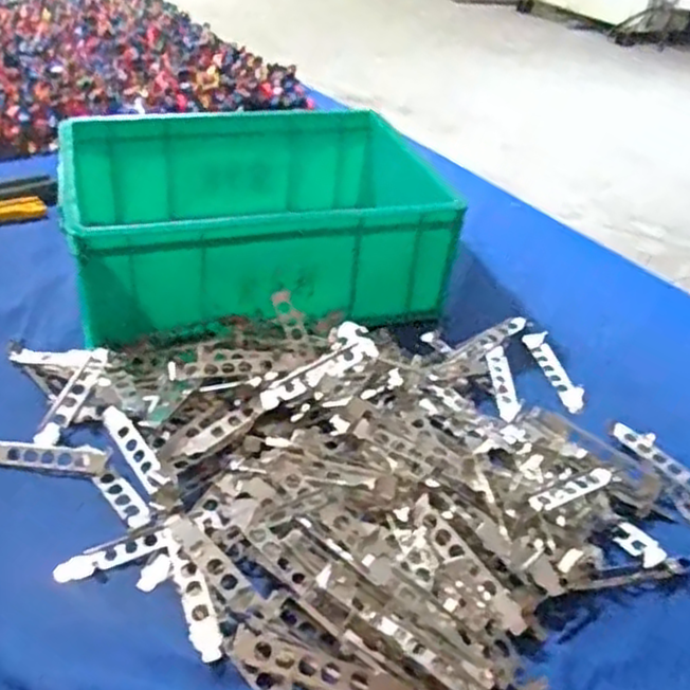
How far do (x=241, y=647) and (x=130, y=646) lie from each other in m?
0.08

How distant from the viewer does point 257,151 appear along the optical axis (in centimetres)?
101.1

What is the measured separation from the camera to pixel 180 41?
5.709ft

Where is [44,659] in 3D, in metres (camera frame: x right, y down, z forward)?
(-0.202, 0.211, 0.511)

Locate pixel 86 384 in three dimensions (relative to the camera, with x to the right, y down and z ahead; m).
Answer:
(-0.245, 0.038, 0.716)

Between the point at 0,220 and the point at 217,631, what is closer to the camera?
the point at 217,631

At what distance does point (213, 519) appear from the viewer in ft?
1.96

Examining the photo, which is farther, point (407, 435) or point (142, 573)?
point (407, 435)

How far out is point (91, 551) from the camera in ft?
1.89

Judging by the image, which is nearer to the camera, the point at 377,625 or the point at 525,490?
the point at 377,625

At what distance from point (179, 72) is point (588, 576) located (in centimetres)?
131.0

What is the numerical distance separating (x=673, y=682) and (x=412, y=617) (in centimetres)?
18.5

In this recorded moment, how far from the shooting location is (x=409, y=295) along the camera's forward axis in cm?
86.2

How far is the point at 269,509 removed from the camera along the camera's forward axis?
58.7 cm

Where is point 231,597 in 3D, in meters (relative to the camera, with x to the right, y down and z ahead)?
(-0.080, 0.178, 0.537)

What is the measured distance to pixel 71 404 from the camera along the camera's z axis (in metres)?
0.70

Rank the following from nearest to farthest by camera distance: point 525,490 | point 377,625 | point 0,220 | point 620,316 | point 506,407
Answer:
point 377,625
point 525,490
point 506,407
point 620,316
point 0,220

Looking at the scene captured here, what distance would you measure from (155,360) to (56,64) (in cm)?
106.1

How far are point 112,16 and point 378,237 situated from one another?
1.49 meters

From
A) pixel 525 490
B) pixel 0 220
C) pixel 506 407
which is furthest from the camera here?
pixel 0 220

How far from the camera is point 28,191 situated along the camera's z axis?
3.597 feet

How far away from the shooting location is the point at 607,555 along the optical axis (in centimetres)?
59.8

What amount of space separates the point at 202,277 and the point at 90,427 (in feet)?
0.60
